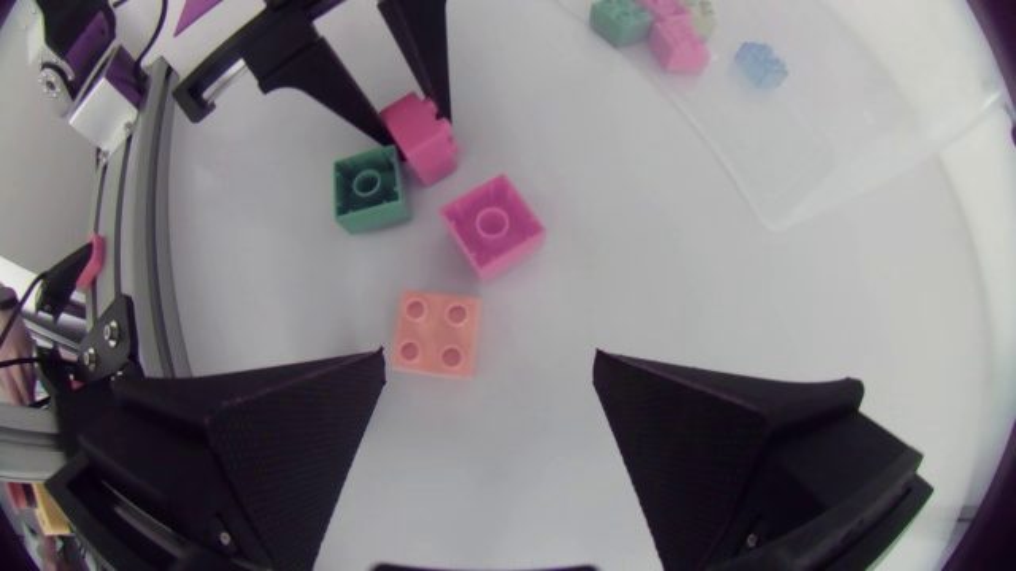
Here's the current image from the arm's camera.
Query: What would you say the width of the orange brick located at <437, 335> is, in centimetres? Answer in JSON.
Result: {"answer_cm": 3.2}
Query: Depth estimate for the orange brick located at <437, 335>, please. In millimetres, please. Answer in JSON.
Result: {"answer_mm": 134}
